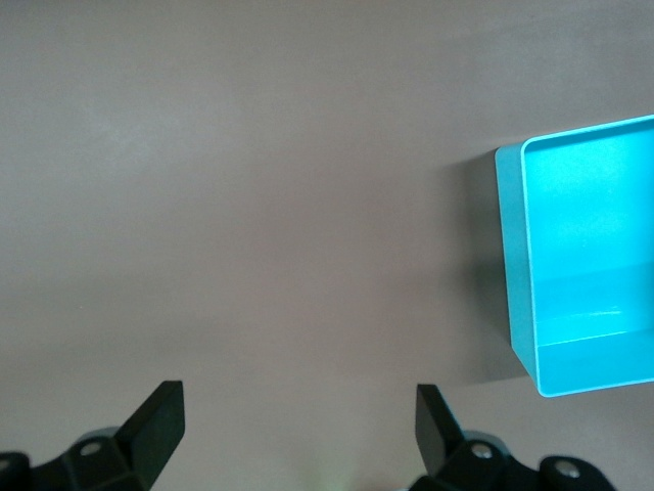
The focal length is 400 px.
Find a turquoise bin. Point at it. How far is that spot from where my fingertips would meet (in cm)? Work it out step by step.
Where the fingertips would meet: pixel (303, 391), depth ≈ 16.4 cm
Turquoise bin: pixel (575, 188), depth ≈ 53.0 cm
Forward = object depth − fingertip depth = 53.0 − 16.4 = 36.6 cm
Right of the fingertips ≈ 34.4 cm
Down from the fingertips ≈ -13.9 cm
Total distance = √(forward² + right² + down²) = √(36.6² + 34.4² + (-13.9)²) = 52.1 cm
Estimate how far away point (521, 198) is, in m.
0.45
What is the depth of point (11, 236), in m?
0.56
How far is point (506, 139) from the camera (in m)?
0.52
